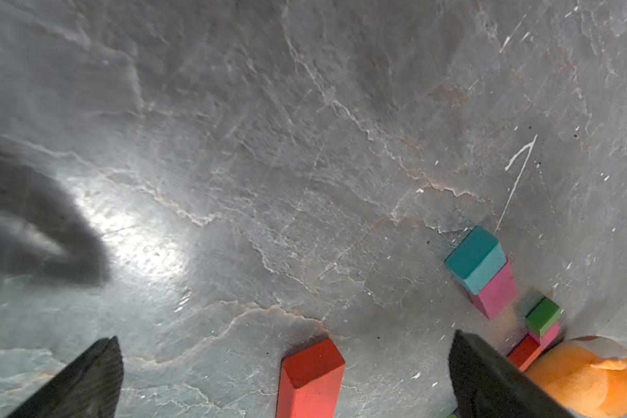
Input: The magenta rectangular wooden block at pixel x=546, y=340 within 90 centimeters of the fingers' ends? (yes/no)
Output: yes
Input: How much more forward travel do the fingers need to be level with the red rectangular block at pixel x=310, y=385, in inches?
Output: 1.5
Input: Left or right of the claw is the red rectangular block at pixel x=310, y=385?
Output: right
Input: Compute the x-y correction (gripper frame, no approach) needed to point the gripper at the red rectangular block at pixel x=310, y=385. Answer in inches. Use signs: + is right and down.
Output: 0.4, 2.8
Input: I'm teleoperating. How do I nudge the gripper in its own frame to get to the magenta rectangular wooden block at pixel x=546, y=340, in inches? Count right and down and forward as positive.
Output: 11.4, 9.7, 7.8
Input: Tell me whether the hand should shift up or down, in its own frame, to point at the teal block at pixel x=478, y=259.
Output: down
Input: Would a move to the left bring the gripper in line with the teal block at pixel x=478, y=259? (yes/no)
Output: no
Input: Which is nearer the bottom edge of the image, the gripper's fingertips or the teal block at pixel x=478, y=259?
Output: the gripper's fingertips
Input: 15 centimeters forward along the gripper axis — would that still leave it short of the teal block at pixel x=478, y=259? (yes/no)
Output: no
